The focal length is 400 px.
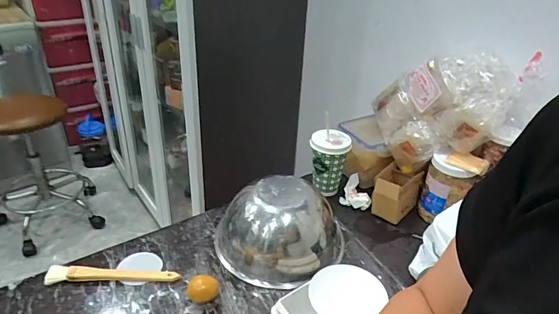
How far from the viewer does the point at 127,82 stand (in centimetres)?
209.9

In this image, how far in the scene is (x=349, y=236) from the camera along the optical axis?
2.777 ft

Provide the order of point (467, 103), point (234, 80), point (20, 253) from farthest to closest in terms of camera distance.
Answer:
point (20, 253), point (234, 80), point (467, 103)

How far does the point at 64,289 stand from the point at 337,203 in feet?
1.861

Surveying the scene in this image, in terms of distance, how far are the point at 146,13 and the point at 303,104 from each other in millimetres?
696

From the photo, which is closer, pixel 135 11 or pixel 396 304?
pixel 396 304

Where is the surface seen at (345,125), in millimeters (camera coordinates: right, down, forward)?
(161, -76, 988)

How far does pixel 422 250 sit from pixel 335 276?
0.224 metres

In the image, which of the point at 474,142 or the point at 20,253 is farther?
the point at 20,253

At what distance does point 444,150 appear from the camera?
0.836m

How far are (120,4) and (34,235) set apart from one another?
1.193m

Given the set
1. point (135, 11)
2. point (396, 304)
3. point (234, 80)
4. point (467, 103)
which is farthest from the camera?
point (135, 11)

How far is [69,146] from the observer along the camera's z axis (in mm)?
2598

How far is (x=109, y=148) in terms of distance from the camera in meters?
2.610

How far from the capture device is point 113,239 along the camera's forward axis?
6.602 ft

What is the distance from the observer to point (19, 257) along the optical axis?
6.121 feet

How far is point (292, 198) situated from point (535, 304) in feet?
1.857

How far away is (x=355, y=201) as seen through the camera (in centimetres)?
91.1

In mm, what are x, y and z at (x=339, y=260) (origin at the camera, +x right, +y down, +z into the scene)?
(116, 202, 788)

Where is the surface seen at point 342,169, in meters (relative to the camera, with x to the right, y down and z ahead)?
(0.147, 0.028, 0.937)

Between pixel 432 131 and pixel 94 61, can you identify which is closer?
pixel 432 131

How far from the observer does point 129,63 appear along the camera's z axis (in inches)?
79.86

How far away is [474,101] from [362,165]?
28.8cm
